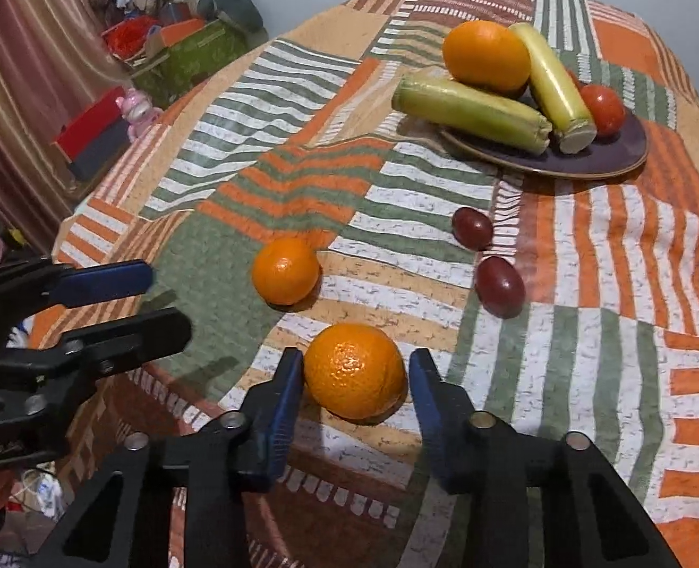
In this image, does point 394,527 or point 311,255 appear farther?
point 311,255

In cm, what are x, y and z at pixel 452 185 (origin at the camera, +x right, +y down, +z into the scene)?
(6.6, -6.3, 19.8)

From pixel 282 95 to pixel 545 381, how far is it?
14.06 inches

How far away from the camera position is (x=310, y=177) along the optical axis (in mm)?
227

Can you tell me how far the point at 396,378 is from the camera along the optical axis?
109 millimetres

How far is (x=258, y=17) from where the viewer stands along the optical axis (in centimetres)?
109.5

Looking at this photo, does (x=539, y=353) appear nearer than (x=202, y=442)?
No

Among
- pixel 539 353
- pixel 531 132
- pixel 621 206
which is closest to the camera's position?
pixel 539 353

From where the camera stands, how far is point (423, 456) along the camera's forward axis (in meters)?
0.10

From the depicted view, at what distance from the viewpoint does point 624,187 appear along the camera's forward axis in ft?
0.49

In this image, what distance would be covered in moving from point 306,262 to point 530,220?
12.4 centimetres

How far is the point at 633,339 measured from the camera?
10.7cm

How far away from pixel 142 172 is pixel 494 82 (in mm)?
347

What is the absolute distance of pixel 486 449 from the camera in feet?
0.21

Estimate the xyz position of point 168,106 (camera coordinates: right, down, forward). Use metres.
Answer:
(-0.866, -0.840, 1.219)

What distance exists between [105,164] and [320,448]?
1053 mm

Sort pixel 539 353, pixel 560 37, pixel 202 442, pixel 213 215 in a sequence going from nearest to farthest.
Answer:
pixel 202 442 → pixel 539 353 → pixel 213 215 → pixel 560 37

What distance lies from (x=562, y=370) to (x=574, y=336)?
1.7cm

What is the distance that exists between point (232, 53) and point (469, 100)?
1.54 m

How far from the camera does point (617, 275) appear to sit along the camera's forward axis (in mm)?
128

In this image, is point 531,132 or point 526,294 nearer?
point 526,294

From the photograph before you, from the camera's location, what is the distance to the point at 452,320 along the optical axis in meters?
0.14

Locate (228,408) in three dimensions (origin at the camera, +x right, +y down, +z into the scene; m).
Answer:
(-0.051, 0.053, 0.126)
